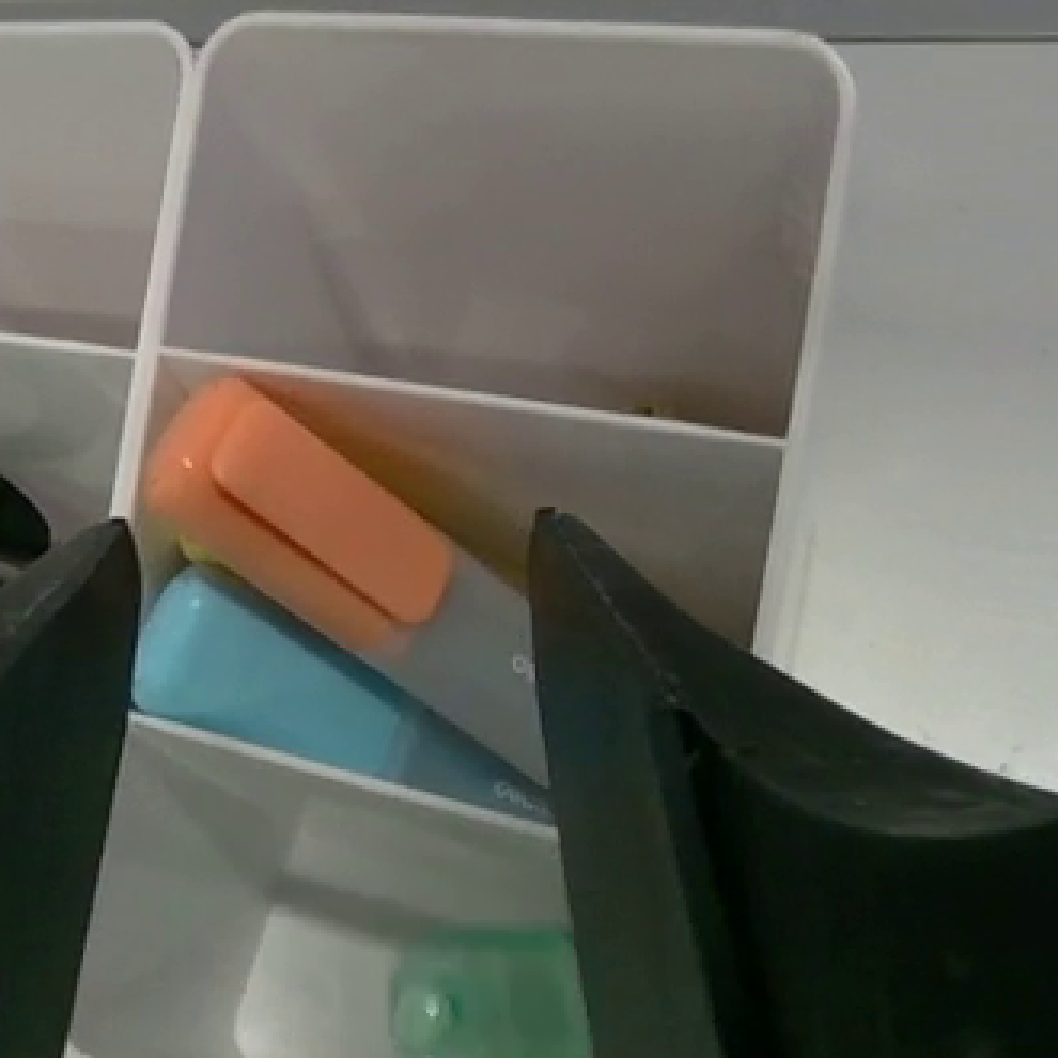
<question>Would the translucent orange pen cap located at column 245, row 476 go between two walls 4 centimetres apart? (yes/no)</question>
<answer>Yes.</answer>
<question>Estimate the physical length of the translucent orange pen cap located at column 245, row 476 from the picture. A rough figure will do.</question>
<answer>Around 5 centimetres.</answer>
<question>the depth at the translucent orange pen cap located at column 245, row 476? A rough figure will do.</question>
<answer>Around 17 centimetres.</answer>
